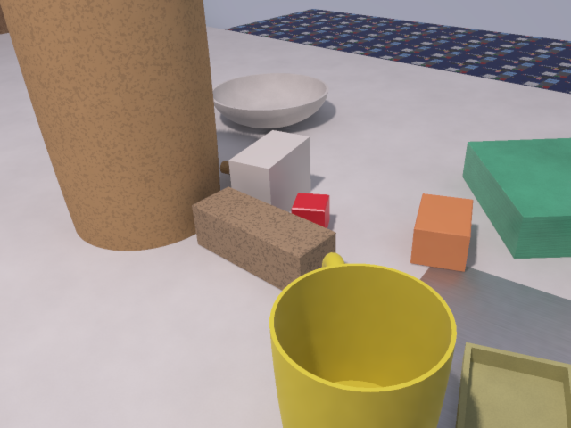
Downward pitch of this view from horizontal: 31°
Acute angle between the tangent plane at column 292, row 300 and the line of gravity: 0°
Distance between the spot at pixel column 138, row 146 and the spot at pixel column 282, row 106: 338 mm
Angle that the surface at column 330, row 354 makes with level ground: 86°
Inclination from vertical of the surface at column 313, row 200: 90°
